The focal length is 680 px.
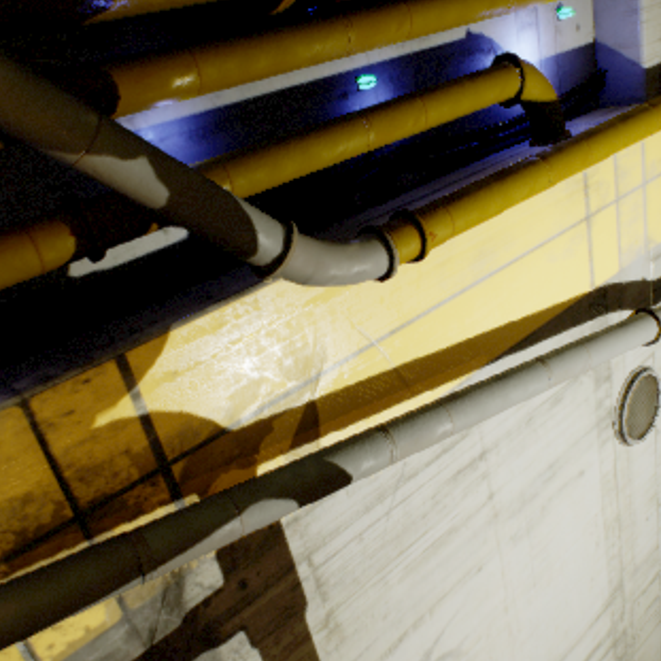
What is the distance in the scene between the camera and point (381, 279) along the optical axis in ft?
12.7

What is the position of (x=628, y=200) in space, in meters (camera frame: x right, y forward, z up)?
(2.66, 6.04, 1.14)

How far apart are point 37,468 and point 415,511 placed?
2717 mm

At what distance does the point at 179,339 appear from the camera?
3.48 metres

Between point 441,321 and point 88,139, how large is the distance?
275cm

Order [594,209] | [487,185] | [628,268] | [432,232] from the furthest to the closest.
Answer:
1. [628,268]
2. [594,209]
3. [487,185]
4. [432,232]

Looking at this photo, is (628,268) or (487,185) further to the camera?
(628,268)

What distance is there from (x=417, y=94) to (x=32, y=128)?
101 inches

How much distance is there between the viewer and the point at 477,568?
18.0ft

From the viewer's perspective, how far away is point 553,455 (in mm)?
5970

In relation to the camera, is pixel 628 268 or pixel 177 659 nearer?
pixel 177 659

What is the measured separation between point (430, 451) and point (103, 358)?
254cm

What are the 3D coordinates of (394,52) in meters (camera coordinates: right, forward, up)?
(0.44, 4.65, 1.85)

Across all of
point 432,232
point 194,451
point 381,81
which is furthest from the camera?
point 381,81

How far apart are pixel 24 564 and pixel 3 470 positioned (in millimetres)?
480

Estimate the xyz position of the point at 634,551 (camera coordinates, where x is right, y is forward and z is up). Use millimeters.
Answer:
(3428, 7416, -2500)

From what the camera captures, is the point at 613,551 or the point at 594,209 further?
the point at 613,551

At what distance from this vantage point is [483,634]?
5.73 meters

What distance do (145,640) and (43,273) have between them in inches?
79.4

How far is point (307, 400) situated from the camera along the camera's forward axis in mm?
4068

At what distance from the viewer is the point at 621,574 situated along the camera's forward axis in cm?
731

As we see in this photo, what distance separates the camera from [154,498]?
352 centimetres

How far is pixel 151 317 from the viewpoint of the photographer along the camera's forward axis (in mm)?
3620
